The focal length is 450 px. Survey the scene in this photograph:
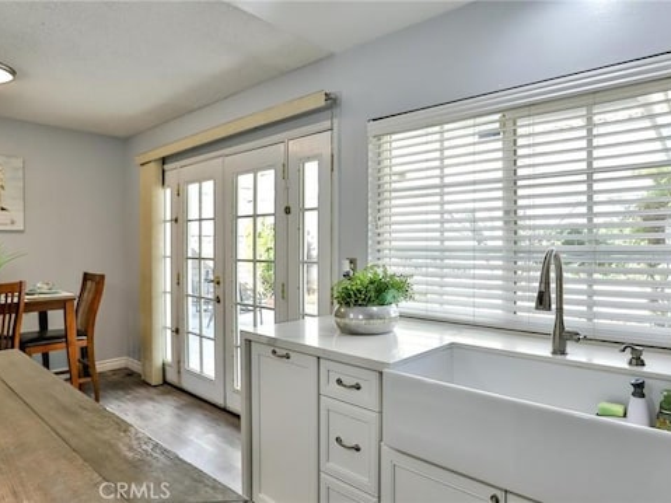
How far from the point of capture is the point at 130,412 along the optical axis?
11.4 feet

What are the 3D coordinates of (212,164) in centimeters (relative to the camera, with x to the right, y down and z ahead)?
(-92, -66, 355)

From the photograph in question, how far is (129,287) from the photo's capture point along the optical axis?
468 cm

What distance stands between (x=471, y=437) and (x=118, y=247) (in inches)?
172

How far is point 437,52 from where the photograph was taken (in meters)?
2.07

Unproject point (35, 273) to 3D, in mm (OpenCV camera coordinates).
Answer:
(-2607, 196, 4235)

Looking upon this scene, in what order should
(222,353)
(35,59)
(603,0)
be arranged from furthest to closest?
(222,353), (35,59), (603,0)

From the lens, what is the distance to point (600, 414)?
4.21ft

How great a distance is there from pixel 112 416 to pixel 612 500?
1079 mm

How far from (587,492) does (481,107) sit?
1474mm

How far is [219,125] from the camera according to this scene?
3379 millimetres

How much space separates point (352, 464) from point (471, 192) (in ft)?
3.95

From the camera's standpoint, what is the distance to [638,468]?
3.10 ft

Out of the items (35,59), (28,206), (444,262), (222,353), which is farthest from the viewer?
(28,206)

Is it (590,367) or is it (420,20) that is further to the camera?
(420,20)

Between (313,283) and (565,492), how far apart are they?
187 centimetres

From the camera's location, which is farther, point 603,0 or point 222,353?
point 222,353

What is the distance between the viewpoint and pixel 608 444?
38.8 inches

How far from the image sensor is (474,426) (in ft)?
4.00

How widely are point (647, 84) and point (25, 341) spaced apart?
3991 millimetres

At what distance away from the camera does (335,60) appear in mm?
2543

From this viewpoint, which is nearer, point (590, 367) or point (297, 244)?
point (590, 367)

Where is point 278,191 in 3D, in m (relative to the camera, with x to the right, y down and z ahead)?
(-0.36, -0.39, 2.96)
